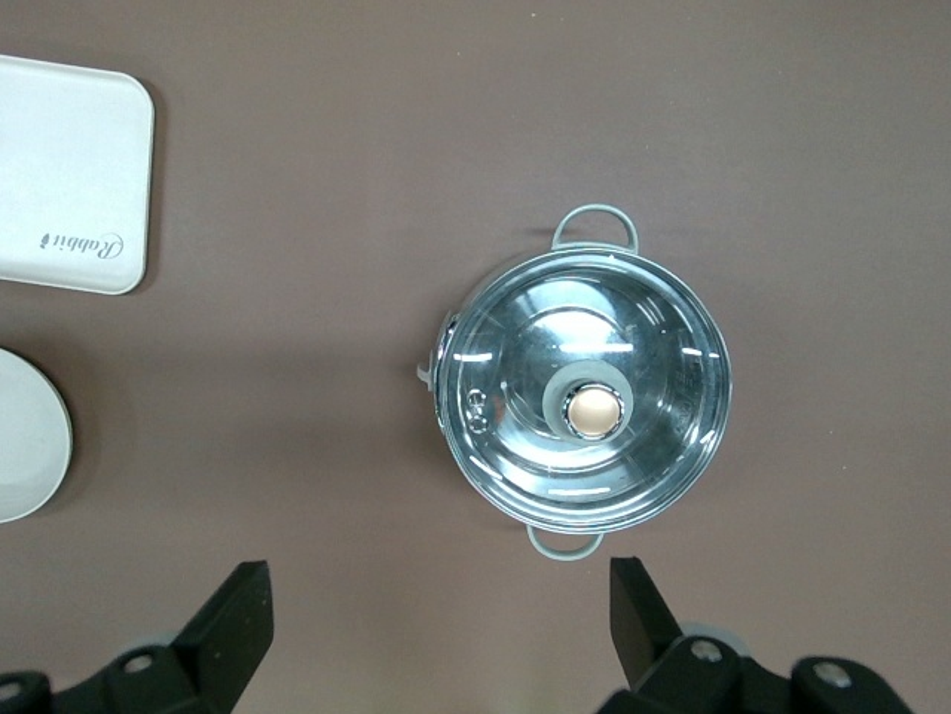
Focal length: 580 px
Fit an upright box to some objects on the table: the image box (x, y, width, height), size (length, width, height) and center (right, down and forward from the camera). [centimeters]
- pot with glass lid: [419, 204, 312, 355]; [28.8, 25.1, 18.2]; [9.9, 4.9, 51.8] cm

